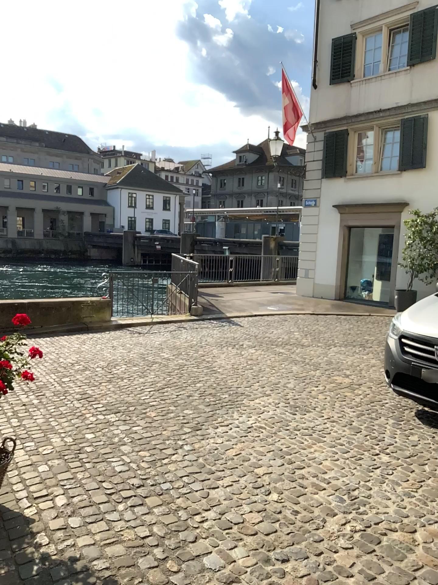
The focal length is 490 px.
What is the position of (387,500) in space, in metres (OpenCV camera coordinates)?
(1.00, 1.25, 2.90)

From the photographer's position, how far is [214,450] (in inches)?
141

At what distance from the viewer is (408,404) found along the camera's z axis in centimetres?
466

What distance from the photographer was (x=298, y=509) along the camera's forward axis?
2.76 meters

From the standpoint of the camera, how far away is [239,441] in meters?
3.75

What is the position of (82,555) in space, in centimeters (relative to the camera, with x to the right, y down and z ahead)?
(-66, 127, 234)

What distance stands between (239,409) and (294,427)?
0.62m

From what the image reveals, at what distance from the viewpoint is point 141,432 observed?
156 inches

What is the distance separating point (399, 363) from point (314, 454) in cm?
153

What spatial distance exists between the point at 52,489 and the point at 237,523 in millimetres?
1172

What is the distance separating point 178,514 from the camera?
270cm

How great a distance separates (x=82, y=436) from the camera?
3867 millimetres

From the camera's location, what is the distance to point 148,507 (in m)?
2.76

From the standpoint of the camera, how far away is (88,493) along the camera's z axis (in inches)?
115

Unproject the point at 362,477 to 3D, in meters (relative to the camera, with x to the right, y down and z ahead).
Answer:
(0.93, 1.21, 3.17)
